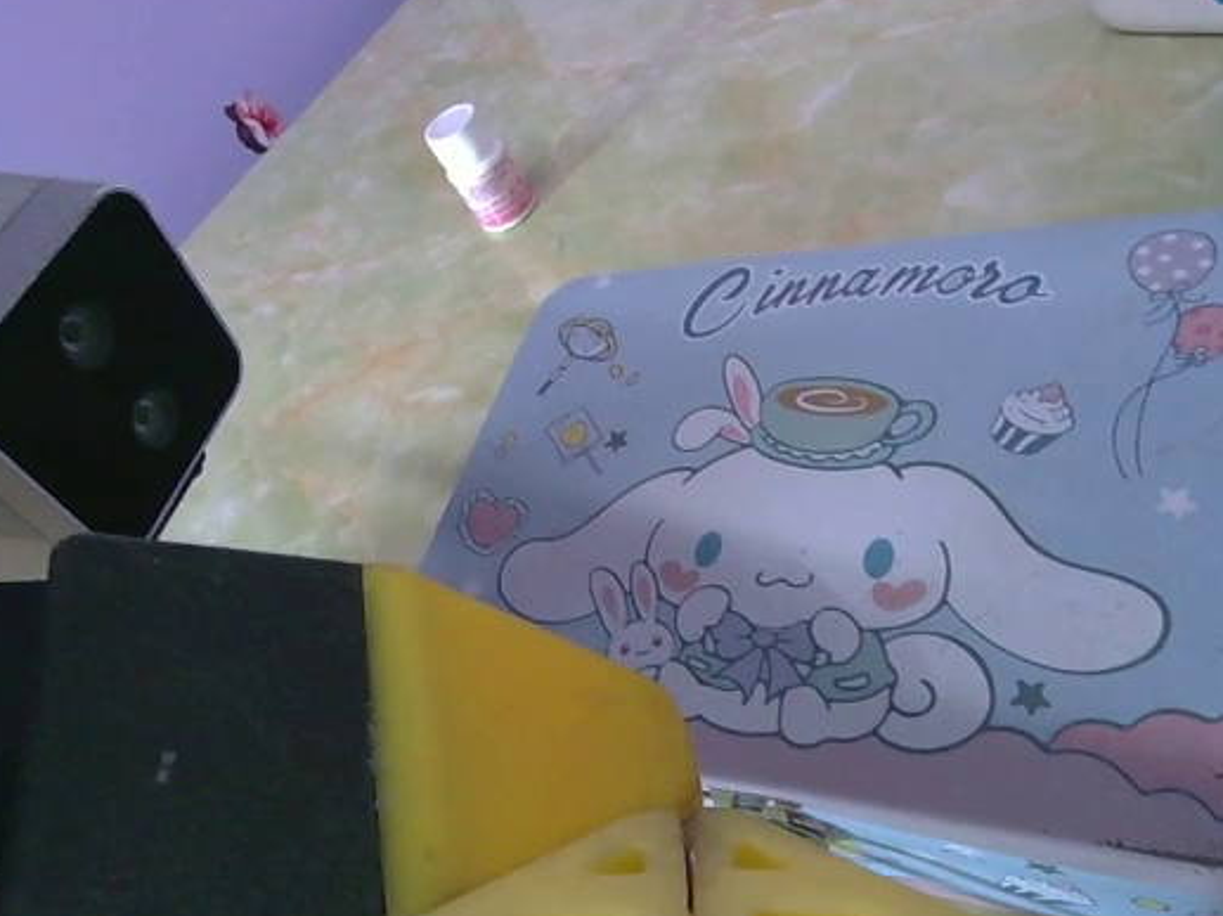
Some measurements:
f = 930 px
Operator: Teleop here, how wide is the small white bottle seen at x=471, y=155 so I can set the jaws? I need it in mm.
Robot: 27
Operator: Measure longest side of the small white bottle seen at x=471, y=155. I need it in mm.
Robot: 55
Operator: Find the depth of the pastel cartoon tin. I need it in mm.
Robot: 169
